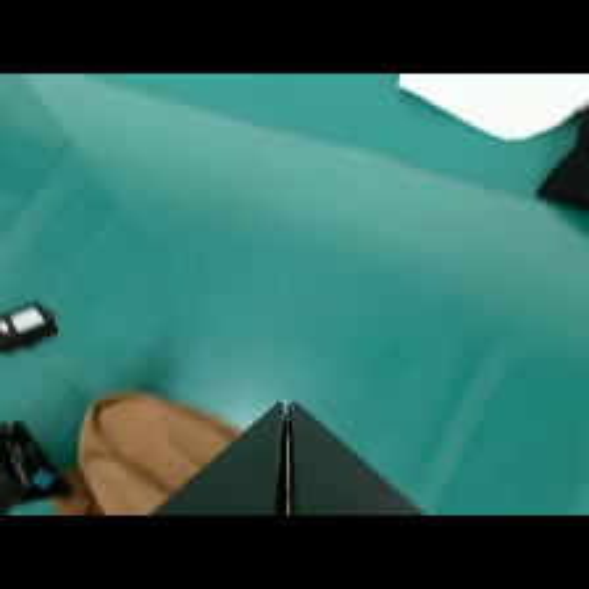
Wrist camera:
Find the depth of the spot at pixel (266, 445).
~135 millimetres

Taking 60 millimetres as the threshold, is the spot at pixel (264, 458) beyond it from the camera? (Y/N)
Y

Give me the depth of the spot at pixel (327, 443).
~138 millimetres

